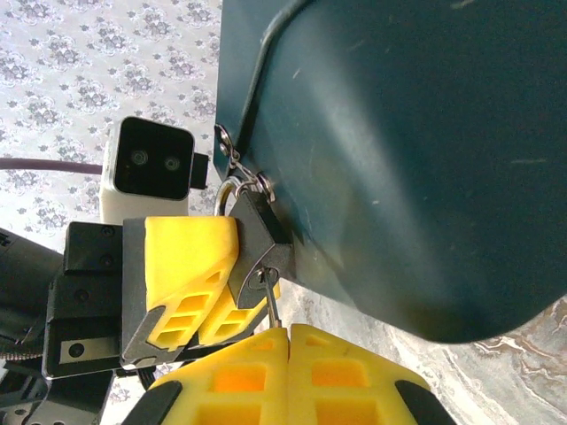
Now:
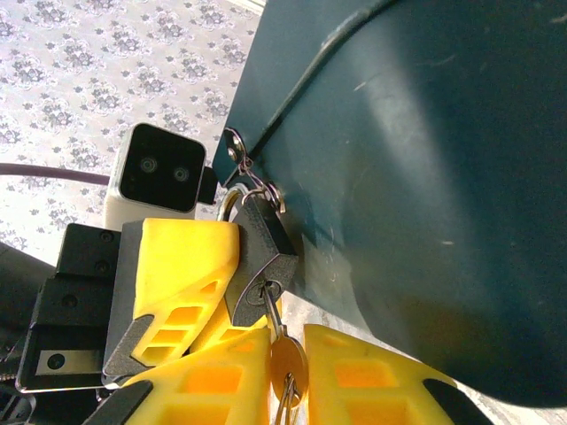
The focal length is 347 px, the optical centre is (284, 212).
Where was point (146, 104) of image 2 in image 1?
[134, 103]
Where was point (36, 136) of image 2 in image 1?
[22, 135]
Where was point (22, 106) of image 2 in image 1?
[6, 104]
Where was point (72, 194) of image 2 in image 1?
[59, 193]
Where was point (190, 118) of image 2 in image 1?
[178, 116]
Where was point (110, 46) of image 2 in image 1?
[96, 43]
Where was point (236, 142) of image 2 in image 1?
moved
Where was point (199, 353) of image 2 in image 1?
moved
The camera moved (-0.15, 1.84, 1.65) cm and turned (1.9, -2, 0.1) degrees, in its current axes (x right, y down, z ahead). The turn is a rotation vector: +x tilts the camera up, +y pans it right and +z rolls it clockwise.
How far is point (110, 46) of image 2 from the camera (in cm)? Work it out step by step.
In image 1: (96, 43)
Lens distortion: small
With the camera's turn undone = (96, 43) rotated by (-1.9, 2, -0.1) degrees = (114, 60)
Shift in y = 60 - 46 = 14 px
Pixels from centre = 60 - 212 = -152 px
Depth = (focal length * move down - pixels from centre * move ahead) / shift = (347 * 1.84 - (-152) * 1.65) / 14 = (638.48 - (-250.8)) / 14 = 889.28 / 14 = 63.5 cm
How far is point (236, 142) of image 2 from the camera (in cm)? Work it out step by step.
In image 1: it moved, so can't triangulate
Depth by eye: about 11.5 cm
